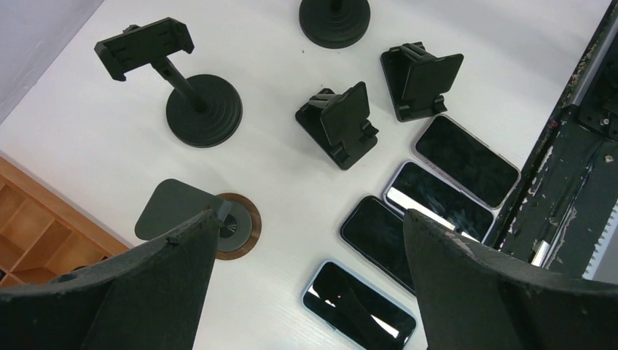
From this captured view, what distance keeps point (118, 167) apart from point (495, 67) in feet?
1.946

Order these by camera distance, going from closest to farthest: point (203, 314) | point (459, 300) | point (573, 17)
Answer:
point (459, 300), point (203, 314), point (573, 17)

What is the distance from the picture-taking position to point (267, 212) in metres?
0.449

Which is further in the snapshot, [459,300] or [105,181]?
[105,181]

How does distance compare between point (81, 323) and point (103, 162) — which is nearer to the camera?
point (81, 323)

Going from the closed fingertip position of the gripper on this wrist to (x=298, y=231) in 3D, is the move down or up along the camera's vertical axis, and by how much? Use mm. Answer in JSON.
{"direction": "down", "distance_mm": 59}

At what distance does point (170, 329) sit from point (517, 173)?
1.607 ft

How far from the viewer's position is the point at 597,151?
45.9 centimetres

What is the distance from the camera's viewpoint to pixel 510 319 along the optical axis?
0.223ft

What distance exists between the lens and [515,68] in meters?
0.485

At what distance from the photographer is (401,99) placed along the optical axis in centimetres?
46.0

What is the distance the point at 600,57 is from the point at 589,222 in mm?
259

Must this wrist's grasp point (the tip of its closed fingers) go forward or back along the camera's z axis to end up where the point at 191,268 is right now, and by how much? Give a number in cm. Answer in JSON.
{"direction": "back", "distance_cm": 3.5}

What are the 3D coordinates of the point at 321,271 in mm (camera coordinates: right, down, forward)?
(11, 129, 426)

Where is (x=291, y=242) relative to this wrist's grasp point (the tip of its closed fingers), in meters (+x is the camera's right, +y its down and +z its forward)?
(-0.029, 0.074, 0.293)

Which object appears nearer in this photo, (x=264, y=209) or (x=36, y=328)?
(x=36, y=328)

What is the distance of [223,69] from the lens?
0.487m

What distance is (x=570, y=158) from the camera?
0.460 meters

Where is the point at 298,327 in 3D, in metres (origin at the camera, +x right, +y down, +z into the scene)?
(-0.021, 0.204, 0.423)

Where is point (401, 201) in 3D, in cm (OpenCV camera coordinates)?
(12.3, 3.6, 44.2)

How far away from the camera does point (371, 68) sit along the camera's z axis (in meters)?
0.486

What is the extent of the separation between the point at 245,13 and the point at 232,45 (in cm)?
5.9

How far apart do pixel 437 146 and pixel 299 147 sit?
0.200 meters

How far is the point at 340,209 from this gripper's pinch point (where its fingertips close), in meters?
0.304

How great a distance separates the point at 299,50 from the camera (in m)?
0.492

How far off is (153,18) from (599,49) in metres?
0.708

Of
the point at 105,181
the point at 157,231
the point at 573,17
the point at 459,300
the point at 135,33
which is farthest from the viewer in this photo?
the point at 573,17
